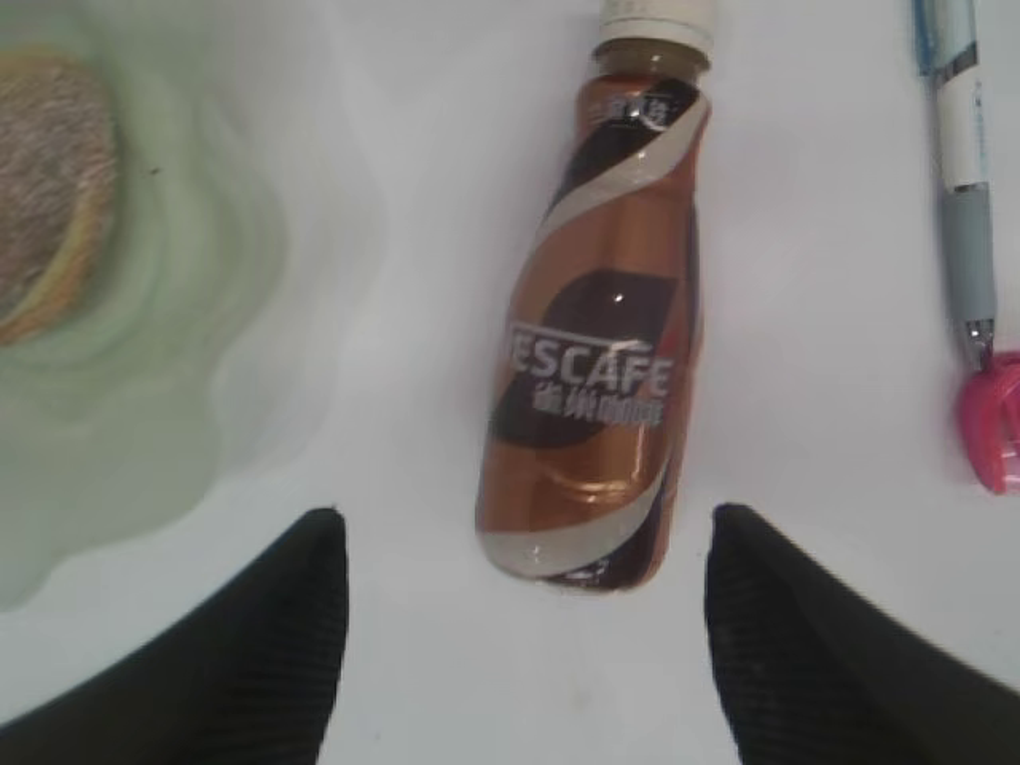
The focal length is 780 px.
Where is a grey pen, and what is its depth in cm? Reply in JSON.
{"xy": [947, 24], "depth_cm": 22.5}
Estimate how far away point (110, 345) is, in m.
0.283
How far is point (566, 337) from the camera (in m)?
0.205
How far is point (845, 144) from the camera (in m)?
0.241
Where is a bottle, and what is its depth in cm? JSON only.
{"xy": [603, 319], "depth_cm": 20.3}
